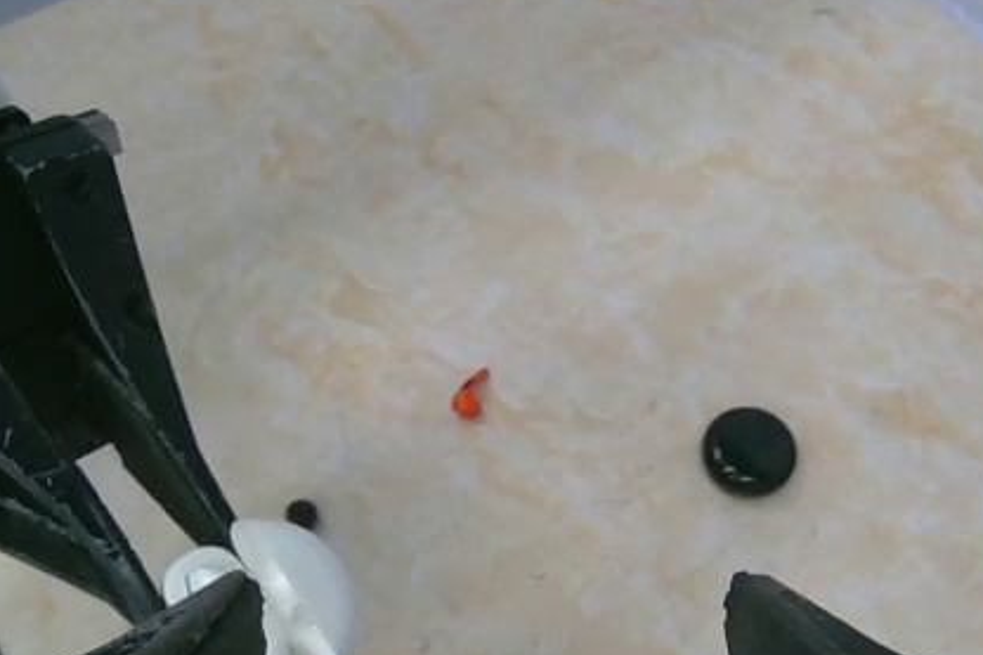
To grasp the black puck at column 747, row 445, the gripper must open about 4.7 cm.
